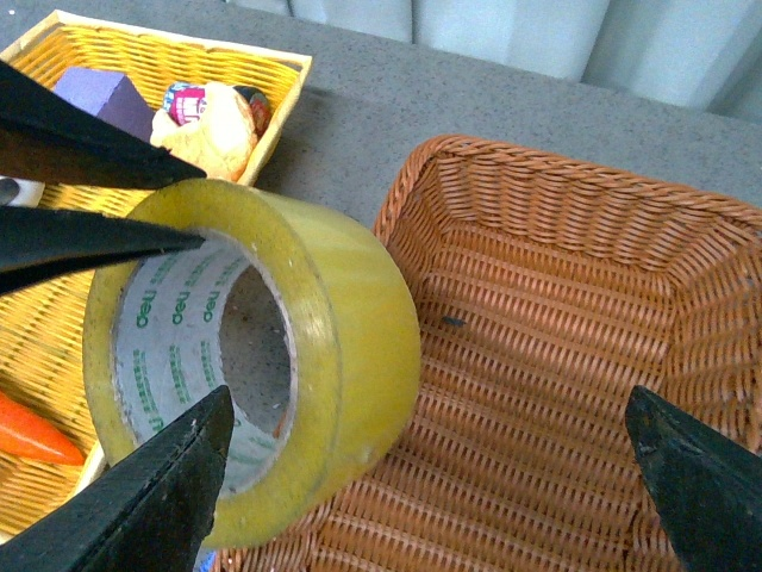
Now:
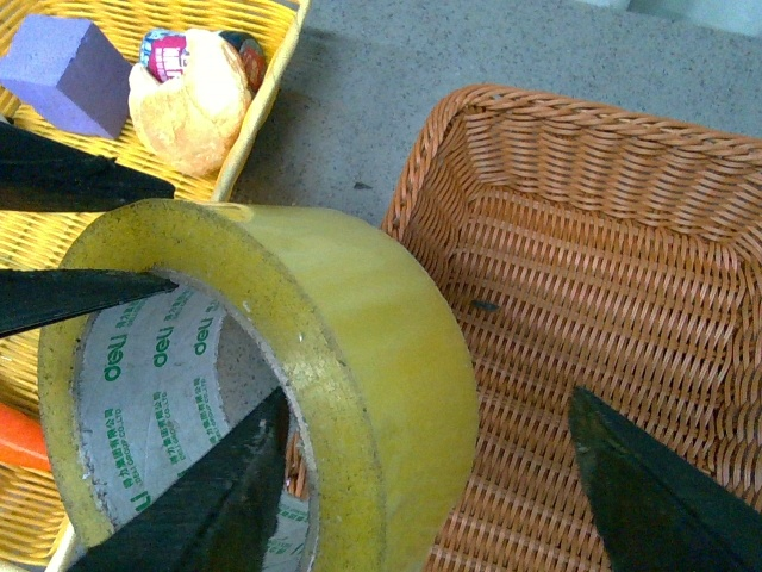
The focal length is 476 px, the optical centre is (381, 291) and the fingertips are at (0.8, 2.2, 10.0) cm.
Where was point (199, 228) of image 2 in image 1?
[225, 197]
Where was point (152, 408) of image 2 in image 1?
[168, 357]
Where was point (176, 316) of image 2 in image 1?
[193, 283]
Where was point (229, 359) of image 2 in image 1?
[230, 330]
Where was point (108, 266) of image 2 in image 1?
[159, 222]
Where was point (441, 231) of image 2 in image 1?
[416, 257]
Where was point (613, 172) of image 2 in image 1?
[563, 210]
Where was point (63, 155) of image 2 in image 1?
[137, 143]
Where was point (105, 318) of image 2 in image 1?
[144, 272]
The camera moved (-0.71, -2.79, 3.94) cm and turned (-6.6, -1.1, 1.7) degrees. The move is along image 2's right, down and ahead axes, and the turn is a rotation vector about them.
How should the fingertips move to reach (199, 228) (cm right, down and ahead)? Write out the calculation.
Same point in image 1: (225, 197)
Lens distortion: small
Without the rotation = (225, 197) rotated by (6.6, 1.1, -1.7) degrees = (227, 144)
Parallax in y = 144 - 228 = -84 px
Pixels from centre = 144 - 291 = -147 px
Depth = (focal length * move down - pixels from centre * move ahead) / parallax = (476 * (-2.79) - (-147) * 3.94) / (-84) = (-1328.04 - (-579.18)) / (-84) = -748.86 / (-84) = 8.9 cm
Right of the camera = (x - centre x) * depth / focal length = (199 - 381) * 8.9 / 476 = -3.4 cm
Down from the camera = (y - centre y) * depth / focal length = (228 - 291) * 8.9 / 476 = -1.2 cm
From the fingertips = (right, down, depth) - fingertips = (-3.4, -1.2, 8.9) - (0.8, 2.2, 10.0) = (-4.2, -3.4, -1.1) cm
Between the fingers? no
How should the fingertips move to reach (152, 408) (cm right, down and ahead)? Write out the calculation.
Same point in image 1: (168, 357)
Lens distortion: small
Without the rotation = (168, 357) rotated by (6.6, 1.1, -1.7) degrees = (182, 307)
Parallax in y = 307 - 408 = -101 px
Pixels from centre = 307 - 291 = 16 px
Depth = (focal length * move down - pixels from centre * move ahead) / parallax = (476 * (-2.79) - 16 * 3.94) / (-101) = (-1328.04 - 63.04) / (-101) = -1391.08 / (-101) = 13.8 cm
Right of the camera = (x - centre x) * depth / focal length = (152 - 381) * 13.8 / 476 = -6.6 cm
Down from the camera = (y - centre y) * depth / focal length = (408 - 291) * 13.8 / 476 = 3.4 cm
From the fingertips = (right, down, depth) - fingertips = (-6.6, 3.4, 13.8) - (0.8, 2.2, 10.0) = (-7.4, 1.2, 3.8) cm
Between the fingers? no
